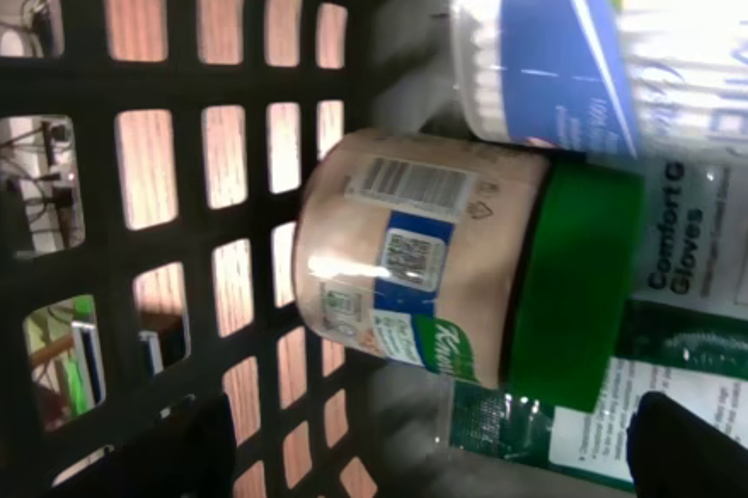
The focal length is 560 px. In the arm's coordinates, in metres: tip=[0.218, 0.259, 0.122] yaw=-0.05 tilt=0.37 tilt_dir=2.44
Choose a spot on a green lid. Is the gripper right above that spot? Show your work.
Green lid: pixel (586, 234)
Where the gripper would land: (472, 334)
Gap right in the picture ≈ 0.024 m
Gap up in the picture ≈ 0.024 m
Picture right, in the arm's axes = (cos(yaw), sin(yaw)) = (cos(-0.05), sin(-0.05)) = (0.999, -0.050)
Picture up, in the arm's axes = (-sin(yaw), cos(yaw)) = (0.050, 0.999)
Move = gap right × picture right + gap up × picture up = 0.024 × (0.999, -0.050) + 0.024 × (0.050, 0.999) = (0.025, 0.023) m
Goal = tip + move = (0.218, 0.259) + (0.025, 0.023) = (0.243, 0.282) m
Length of the move = √(0.025² + 0.023²) = 0.034 m
Lined up (within 0.02 m)? 0.034 ≥ 0.02, so no
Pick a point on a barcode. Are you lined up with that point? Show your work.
Barcode: pixel (428, 188)
Where the gripper would land: (472, 334)
Gap right in the picture ≈ -0.014 m
Gap up in the picture ≈ 0.032 m
Picture right, in the arm's axes = (cos(yaw), sin(yaw)) = (cos(-0.05), sin(-0.05)) = (0.999, -0.050)
Picture up, in the arm's axes = (-sin(yaw), cos(yaw)) = (0.050, 0.999)
Move = gap right × picture right + gap up × picture up = -0.014 × (0.999, -0.050) + 0.032 × (0.050, 0.999) = (-0.012, 0.033) m
Goal = tip + move = (0.218, 0.259) + (-0.012, 0.033) = (0.206, 0.292) m
Length of the move = √((-0.012)² + 0.033²) = 0.035 m
Lined up (within 0.02 m)? 0.035 ≥ 0.02, so no
